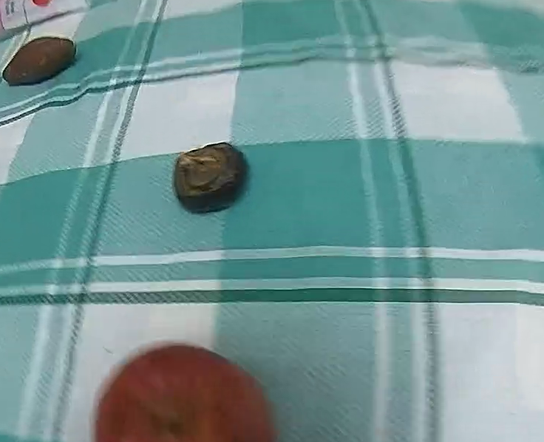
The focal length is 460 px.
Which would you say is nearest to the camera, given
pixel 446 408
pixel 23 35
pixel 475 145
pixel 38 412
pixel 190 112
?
pixel 446 408

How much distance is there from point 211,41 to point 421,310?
0.256m

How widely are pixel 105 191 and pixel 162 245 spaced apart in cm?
6.2

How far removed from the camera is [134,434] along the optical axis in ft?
0.426

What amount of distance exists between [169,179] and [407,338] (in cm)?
15.8

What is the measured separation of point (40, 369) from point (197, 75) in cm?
22.3

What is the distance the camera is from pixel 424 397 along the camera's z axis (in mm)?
174

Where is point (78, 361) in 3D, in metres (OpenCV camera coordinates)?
(-0.097, 0.068, 0.207)

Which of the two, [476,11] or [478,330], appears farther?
[476,11]

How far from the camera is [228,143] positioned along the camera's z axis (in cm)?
25.1

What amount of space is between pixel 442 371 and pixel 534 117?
180mm

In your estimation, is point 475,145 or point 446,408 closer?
point 446,408

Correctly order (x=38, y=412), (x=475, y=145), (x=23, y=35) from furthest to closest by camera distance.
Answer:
(x=23, y=35) → (x=475, y=145) → (x=38, y=412)

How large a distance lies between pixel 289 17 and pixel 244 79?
3.38 inches

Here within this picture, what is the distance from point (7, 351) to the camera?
0.711 ft

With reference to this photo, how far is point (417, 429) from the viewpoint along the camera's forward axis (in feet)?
0.548

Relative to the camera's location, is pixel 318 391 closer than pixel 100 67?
Yes

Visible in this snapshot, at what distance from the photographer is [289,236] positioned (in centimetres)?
22.8

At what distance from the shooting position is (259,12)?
35.5cm

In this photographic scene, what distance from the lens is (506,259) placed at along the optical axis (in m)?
0.204

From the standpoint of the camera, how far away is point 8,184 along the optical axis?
0.294 meters

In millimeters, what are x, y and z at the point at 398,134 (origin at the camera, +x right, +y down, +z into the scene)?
(73, -53, 255)

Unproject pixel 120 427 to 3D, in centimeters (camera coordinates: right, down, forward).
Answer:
(-4.9, 6.7, 13.2)
